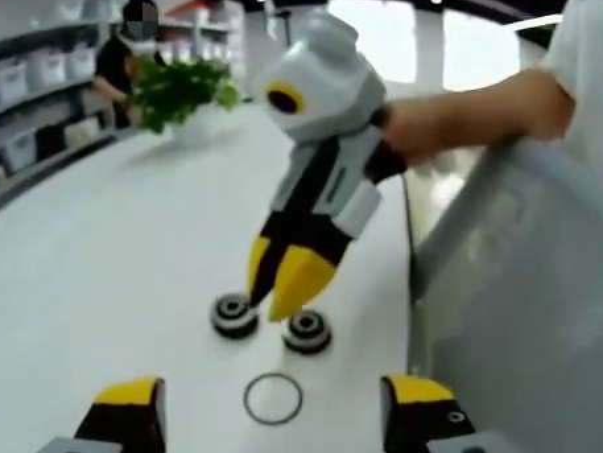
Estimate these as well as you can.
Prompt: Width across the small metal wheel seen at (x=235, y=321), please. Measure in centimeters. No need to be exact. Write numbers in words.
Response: Four centimetres.

